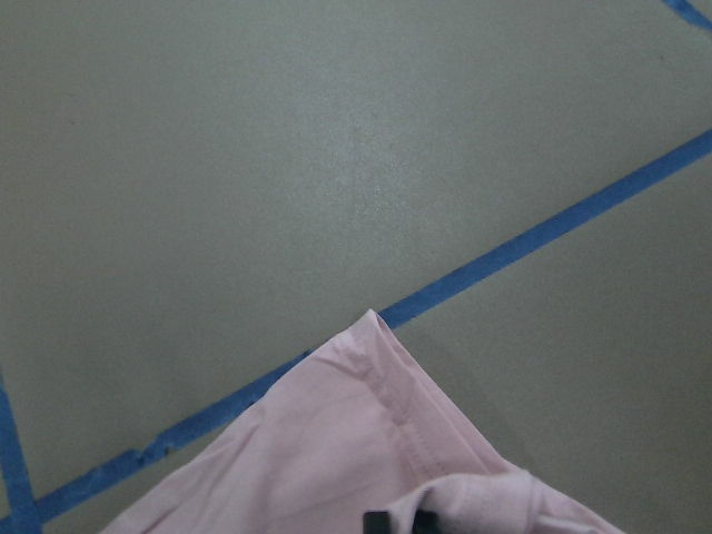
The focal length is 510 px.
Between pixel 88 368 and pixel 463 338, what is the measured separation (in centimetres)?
16.3

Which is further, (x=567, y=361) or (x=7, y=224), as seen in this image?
(x=7, y=224)

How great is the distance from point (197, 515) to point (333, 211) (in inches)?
5.54

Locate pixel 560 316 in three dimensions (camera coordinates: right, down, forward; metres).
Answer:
(0.086, 0.022, 0.219)

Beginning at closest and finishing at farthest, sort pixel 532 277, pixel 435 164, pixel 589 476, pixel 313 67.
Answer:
pixel 589 476 → pixel 532 277 → pixel 435 164 → pixel 313 67

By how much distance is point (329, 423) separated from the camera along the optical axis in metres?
0.206

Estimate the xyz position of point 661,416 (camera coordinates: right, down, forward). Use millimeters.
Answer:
(118, 59, 200)

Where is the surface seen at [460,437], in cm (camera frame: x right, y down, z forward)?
(4.0, 6.7, 20.0)

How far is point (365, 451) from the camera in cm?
20.1

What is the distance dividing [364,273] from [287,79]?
12.6cm

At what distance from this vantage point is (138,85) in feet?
0.959

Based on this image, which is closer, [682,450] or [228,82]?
[682,450]

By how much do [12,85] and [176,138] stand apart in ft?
0.380

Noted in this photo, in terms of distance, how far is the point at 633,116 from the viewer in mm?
256

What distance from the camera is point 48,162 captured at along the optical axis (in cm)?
27.4

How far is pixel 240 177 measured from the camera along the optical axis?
0.260 m

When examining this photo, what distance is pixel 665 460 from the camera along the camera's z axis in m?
0.194

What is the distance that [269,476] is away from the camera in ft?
0.654

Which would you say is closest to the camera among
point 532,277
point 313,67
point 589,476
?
point 589,476

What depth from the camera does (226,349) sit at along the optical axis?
0.731ft

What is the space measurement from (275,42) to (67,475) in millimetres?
242

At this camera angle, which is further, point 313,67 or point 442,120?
point 313,67

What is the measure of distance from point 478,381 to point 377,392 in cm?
4.1
